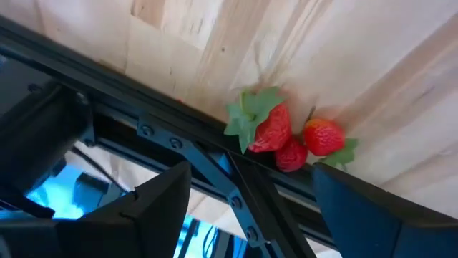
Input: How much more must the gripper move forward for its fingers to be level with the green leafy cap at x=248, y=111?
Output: Around 3.4 cm
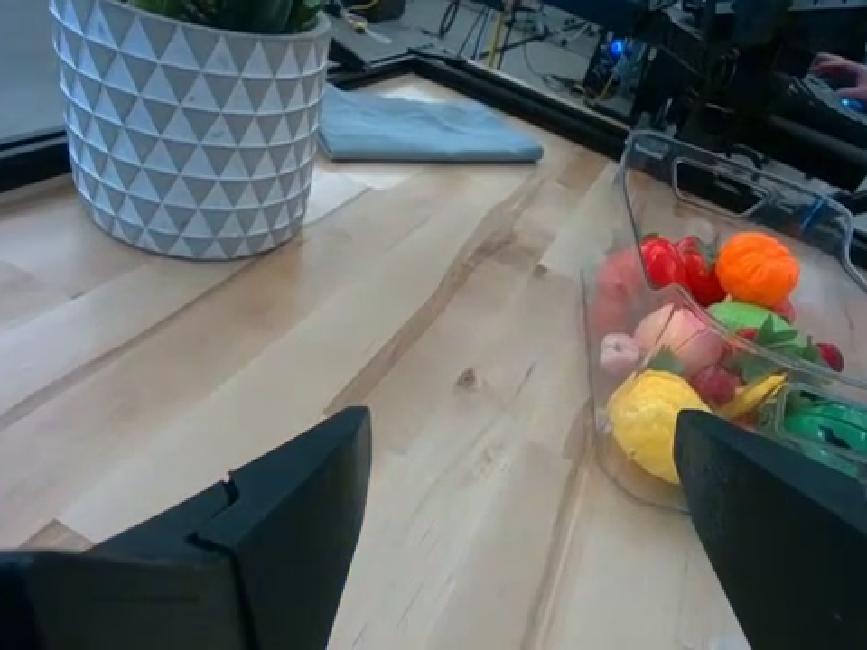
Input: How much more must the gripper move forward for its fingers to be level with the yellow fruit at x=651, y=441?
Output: Around 13.2 cm
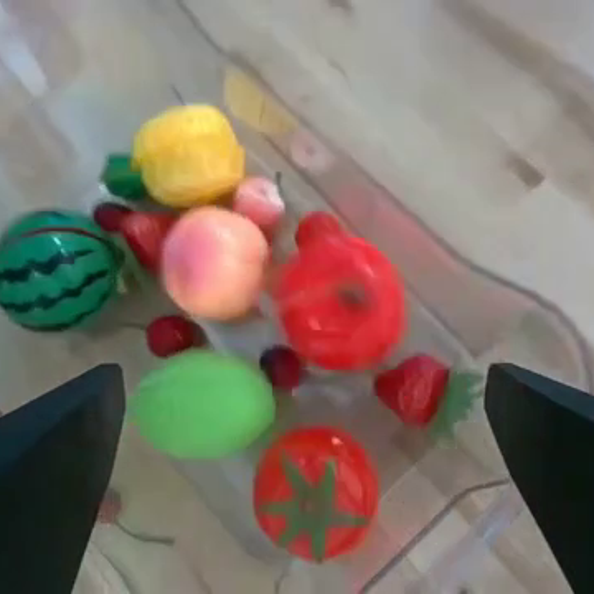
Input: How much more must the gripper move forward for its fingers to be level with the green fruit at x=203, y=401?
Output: Around 10.9 cm
